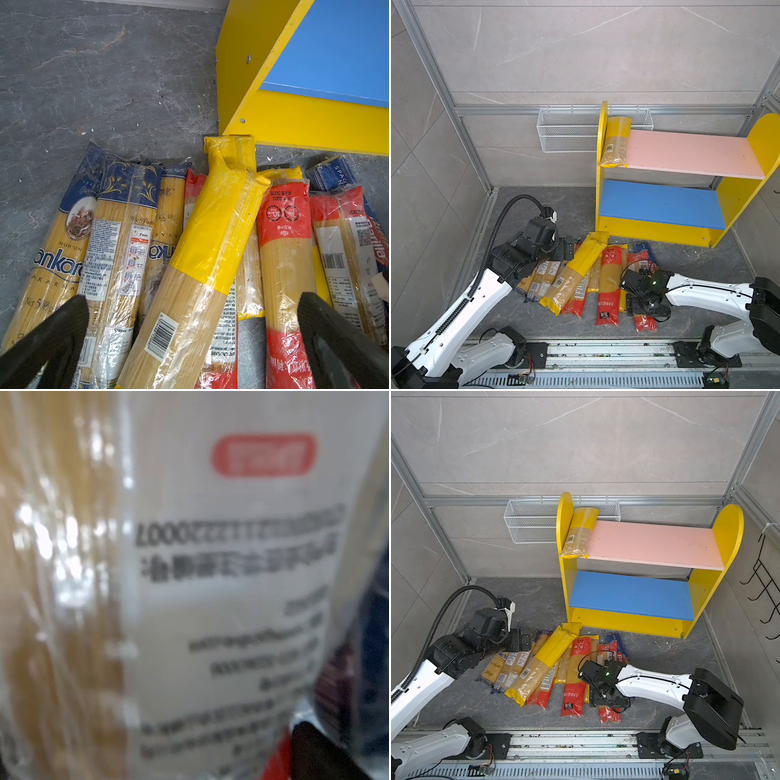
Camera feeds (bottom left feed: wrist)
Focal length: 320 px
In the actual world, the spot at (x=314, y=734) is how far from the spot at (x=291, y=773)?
0.7in

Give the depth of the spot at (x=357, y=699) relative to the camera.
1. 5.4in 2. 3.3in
2

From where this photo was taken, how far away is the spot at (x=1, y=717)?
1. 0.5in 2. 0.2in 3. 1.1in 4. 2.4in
4

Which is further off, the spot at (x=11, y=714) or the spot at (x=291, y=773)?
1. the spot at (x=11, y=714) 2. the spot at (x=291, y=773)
2

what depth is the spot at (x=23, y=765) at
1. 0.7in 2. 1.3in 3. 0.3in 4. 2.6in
4

